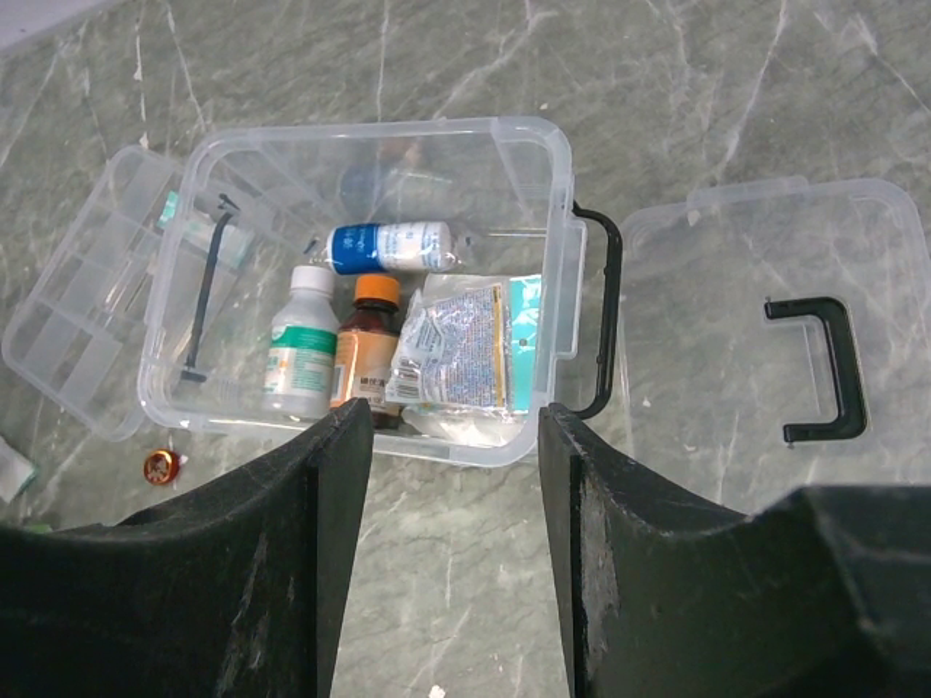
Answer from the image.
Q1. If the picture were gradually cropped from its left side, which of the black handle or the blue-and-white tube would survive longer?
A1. The black handle

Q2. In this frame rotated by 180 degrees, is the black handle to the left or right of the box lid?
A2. Left

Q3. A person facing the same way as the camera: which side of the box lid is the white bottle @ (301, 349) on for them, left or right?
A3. Left

